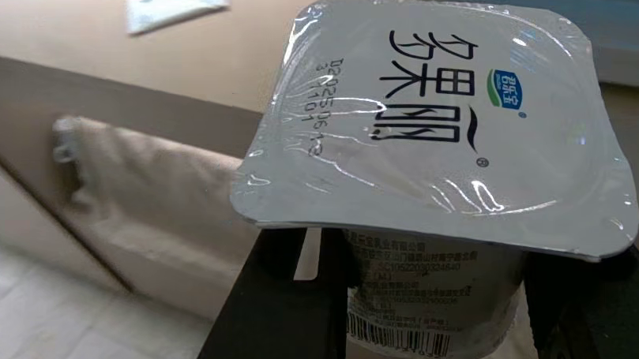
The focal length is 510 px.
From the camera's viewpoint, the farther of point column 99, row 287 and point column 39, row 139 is point column 99, row 287.
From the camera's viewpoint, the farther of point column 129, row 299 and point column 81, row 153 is point column 129, row 299.
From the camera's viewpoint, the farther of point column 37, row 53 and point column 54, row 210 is point column 54, row 210.
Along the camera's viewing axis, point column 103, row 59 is 62.6 centimetres out.
